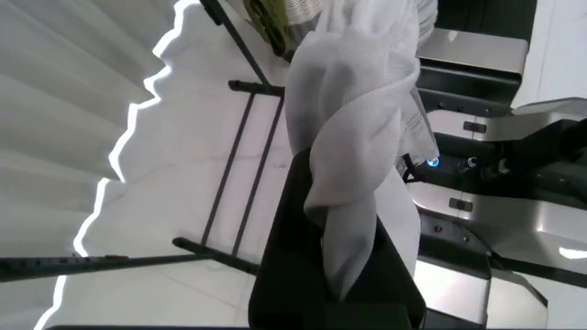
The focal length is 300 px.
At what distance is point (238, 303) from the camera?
1.137 m

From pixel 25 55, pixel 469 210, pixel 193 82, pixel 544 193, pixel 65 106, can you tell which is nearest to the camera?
pixel 544 193

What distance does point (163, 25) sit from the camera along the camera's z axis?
1.524 meters

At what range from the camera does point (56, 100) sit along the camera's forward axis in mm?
1136

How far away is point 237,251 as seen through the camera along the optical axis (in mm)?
1168

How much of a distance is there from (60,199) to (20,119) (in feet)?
1.178

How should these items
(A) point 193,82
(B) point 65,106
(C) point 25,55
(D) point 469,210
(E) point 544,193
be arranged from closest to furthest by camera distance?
(E) point 544,193 < (D) point 469,210 < (C) point 25,55 < (B) point 65,106 < (A) point 193,82

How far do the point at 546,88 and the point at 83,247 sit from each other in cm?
198.1

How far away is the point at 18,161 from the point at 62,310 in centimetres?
69.5

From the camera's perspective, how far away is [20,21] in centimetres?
97.9

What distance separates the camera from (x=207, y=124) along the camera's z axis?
53.85 inches

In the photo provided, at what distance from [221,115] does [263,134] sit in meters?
0.238

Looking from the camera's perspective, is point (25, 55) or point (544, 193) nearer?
point (544, 193)

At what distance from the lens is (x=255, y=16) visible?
34.43 inches

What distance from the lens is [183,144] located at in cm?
137.3

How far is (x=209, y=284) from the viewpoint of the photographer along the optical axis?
3.877 feet

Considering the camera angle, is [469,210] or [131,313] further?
[131,313]

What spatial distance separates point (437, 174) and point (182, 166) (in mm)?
1181

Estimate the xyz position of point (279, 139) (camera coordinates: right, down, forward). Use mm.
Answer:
(-55, -109, 1244)

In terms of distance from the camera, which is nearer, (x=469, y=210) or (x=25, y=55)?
(x=469, y=210)

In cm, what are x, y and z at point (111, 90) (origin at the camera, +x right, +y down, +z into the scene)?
(-81.9, -34.2, 133.5)

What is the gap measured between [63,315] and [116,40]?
1225mm

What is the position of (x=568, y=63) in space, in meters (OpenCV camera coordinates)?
(0.950, -0.353, 1.022)
